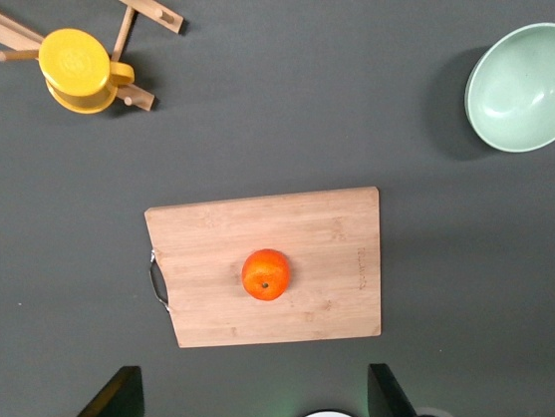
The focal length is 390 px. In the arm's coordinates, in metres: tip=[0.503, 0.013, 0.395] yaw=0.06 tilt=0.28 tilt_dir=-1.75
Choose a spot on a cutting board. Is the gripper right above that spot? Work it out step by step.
Cutting board: at (325, 231)
Going straight down, the gripper lands at: (291, 187)
Error right in the picture ≈ 0.047 m
Error up in the picture ≈ -0.061 m
Picture right, in the arm's axes = (cos(yaw), sin(yaw)) = (cos(0.06), sin(0.06)) = (0.998, 0.060)
Picture up, in the arm's axes = (-sin(yaw), cos(yaw)) = (-0.060, 0.998)
Move = error right * picture right + error up * picture up = 0.047 * (0.998, 0.060) + (-0.061) * (-0.060, 0.998) = (0.051, -0.058) m
New position = tip + move = (0.503, 0.013) + (0.051, -0.058) = (0.554, -0.045) m
Length of the move = sqrt(0.051^2 + (-0.058)^2) = 0.077 m
Lined up (within 0.02 m)? 0.077 >= 0.02, so no
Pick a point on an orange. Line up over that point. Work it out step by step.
Orange: at (265, 274)
Going straight down, the gripper lands at: (291, 187)
Error right in the picture ≈ -0.033 m
Error up in the picture ≈ -0.104 m
Picture right, in the arm's axes = (cos(yaw), sin(yaw)) = (cos(0.06), sin(0.06)) = (0.998, 0.060)
Picture up, in the arm's axes = (-sin(yaw), cos(yaw)) = (-0.060, 0.998)
Move = error right * picture right + error up * picture up = -0.033 * (0.998, 0.060) + (-0.104) * (-0.060, 0.998) = (-0.027, -0.106) m
New position = tip + move = (0.503, 0.013) + (-0.027, -0.106) = (0.476, -0.093) m
Length of the move = sqrt((-0.027)^2 + (-0.106)^2) = 0.109 m
Lined up to begin with (within 0.02 m)? 0.109 >= 0.02, so no
